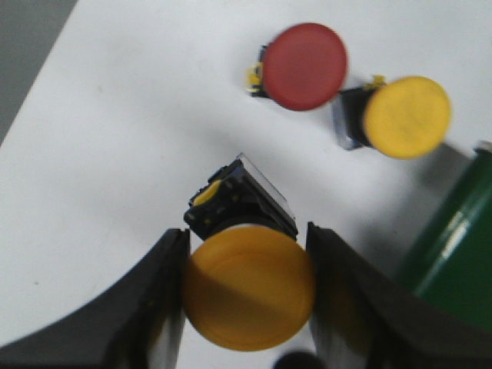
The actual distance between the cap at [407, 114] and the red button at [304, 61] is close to 2.0 inches.
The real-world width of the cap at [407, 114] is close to 1.5 inches.
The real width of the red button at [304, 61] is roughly 1.4 inches.
